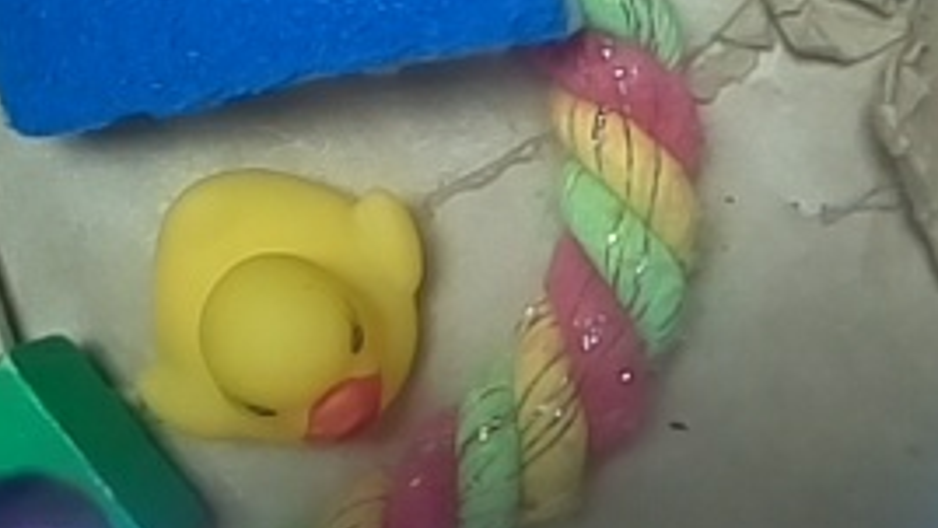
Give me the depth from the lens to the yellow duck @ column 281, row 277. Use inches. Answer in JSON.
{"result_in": 4.9}
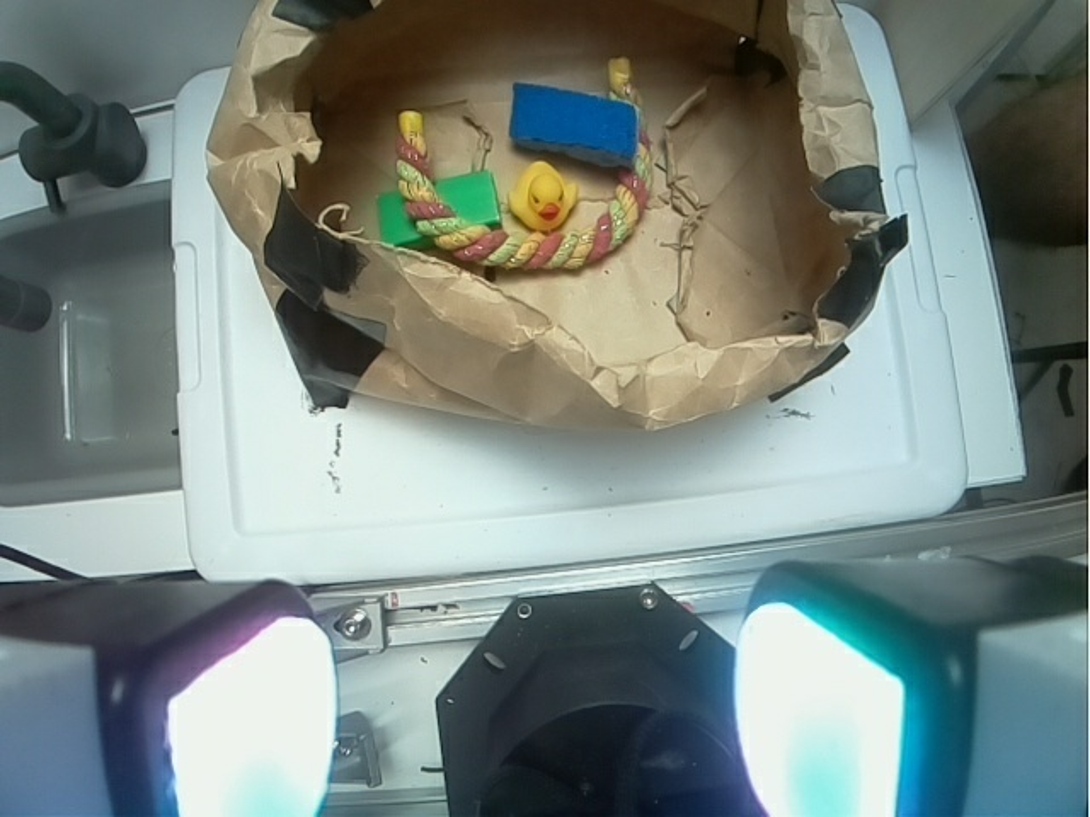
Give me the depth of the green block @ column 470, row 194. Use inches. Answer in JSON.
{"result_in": 11.2}
